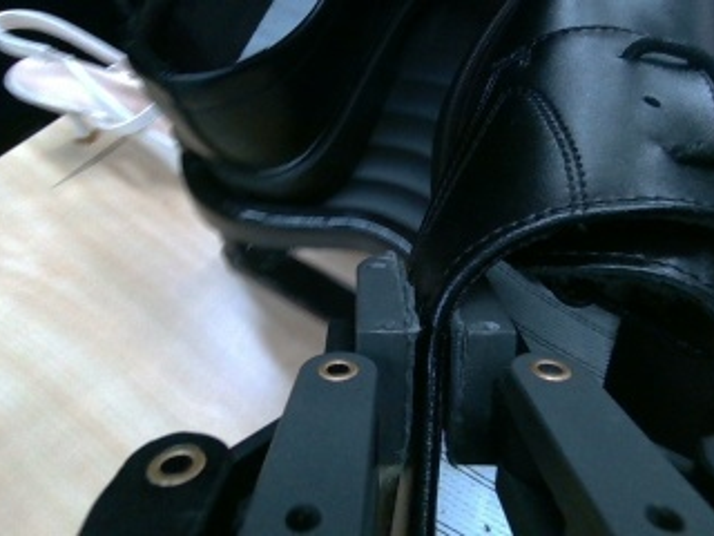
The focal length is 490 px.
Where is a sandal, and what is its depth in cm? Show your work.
Position in the image: (90, 92)
Edge pixels: (47, 109), (92, 37)
Span in the image = sqrt((92 - 47)**2 + (109 - 37)**2) = 85 px
Physical span ~ 6.5 cm
Depth = focal length * physical span / span in the image = 490 * 6.5 / 85 = 37.5 cm
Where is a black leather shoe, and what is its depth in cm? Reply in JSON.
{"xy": [271, 112], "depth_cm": 18.6}
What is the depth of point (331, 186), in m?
0.234
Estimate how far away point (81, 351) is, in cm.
31.8
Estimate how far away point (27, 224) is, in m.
0.377
